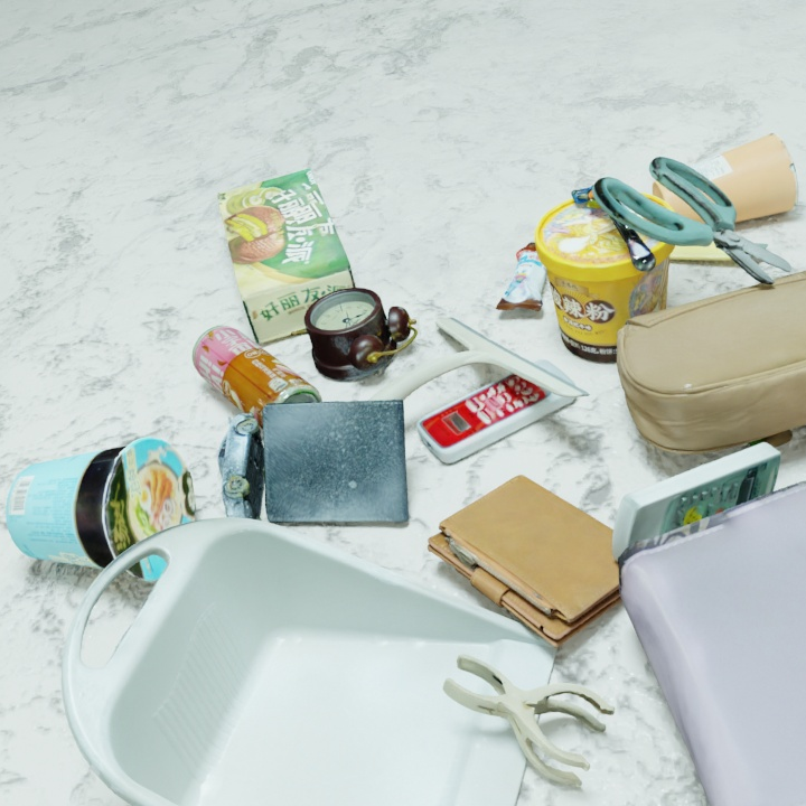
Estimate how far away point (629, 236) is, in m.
0.830
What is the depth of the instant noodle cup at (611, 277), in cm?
89.8
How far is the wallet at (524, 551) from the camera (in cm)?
72.9
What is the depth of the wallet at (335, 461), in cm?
81.7
